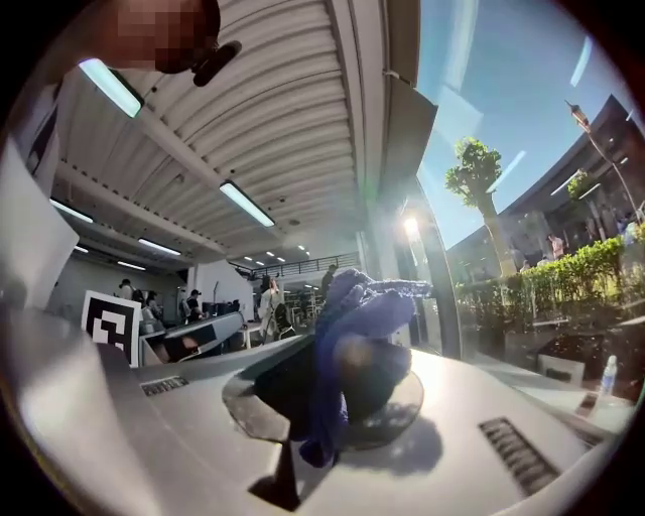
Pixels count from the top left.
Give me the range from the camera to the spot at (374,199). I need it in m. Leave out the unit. 2.40
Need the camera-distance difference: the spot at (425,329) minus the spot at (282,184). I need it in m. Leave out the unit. -0.65
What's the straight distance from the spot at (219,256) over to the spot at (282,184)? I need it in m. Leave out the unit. 3.54
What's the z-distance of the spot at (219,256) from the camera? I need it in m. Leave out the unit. 4.24
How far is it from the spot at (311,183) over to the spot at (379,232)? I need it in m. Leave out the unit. 1.34
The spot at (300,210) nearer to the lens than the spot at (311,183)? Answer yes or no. No.
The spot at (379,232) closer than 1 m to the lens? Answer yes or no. No.
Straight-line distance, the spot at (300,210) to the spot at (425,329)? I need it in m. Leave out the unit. 2.94
